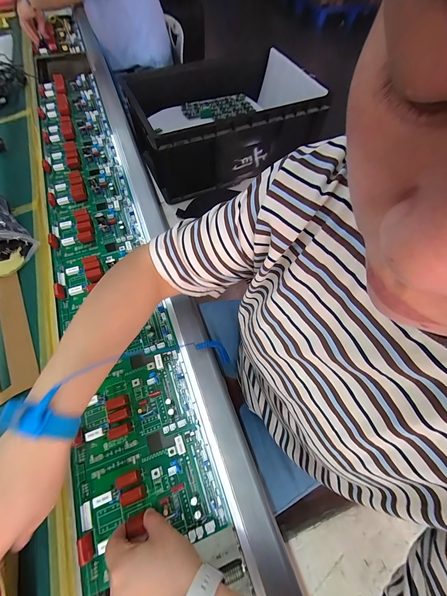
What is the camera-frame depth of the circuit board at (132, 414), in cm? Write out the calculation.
Edges: (194, 343), (73, 466)
True span across the line of sight ~ 25.0 cm
Span in pixels = sqrt((194 - 73)**2 + (466 - 343)**2) = 173 px
Focal length ~ 250 px
Depth = focal length * true span / span in pixels = 250 * 25.0 / 173 = 36.1 cm
